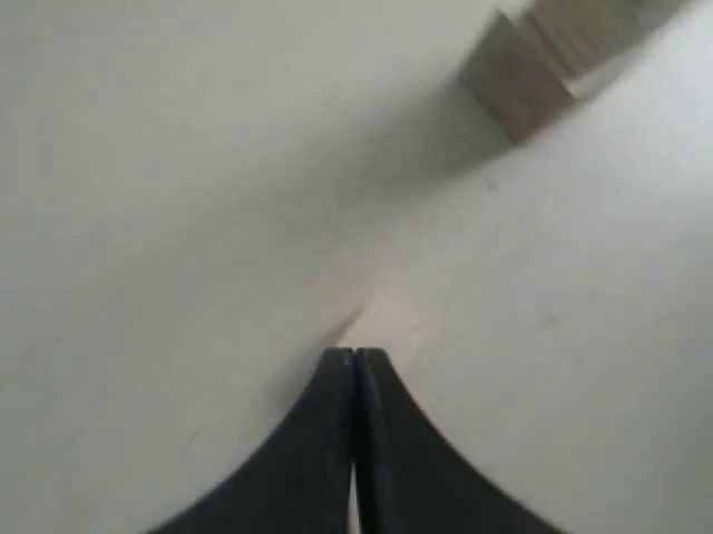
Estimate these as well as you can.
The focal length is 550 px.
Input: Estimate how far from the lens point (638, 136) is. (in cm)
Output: 40.6cm
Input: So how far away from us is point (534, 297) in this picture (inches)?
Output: 14.4in
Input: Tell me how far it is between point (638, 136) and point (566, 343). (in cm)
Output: 16.7cm
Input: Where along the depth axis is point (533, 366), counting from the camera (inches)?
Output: 13.9in
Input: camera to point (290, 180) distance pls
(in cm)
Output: 37.5cm
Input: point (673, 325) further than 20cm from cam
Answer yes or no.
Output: yes
